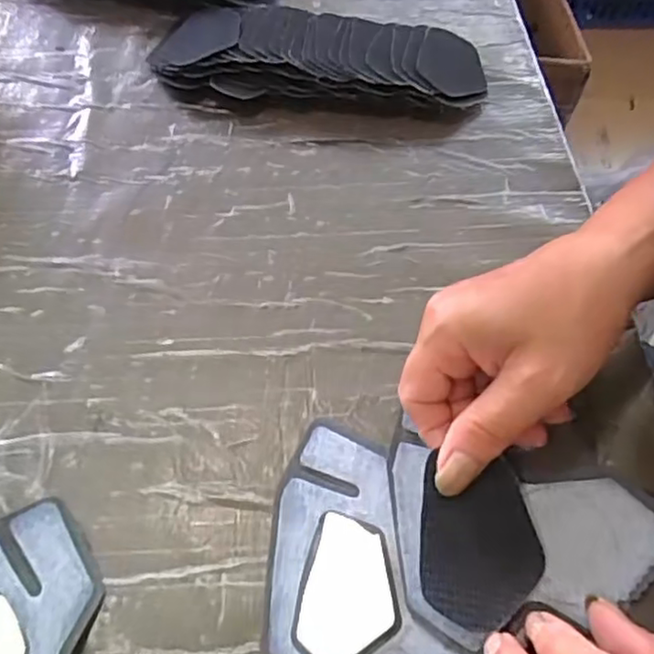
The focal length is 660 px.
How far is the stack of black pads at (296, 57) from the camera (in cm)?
45.8
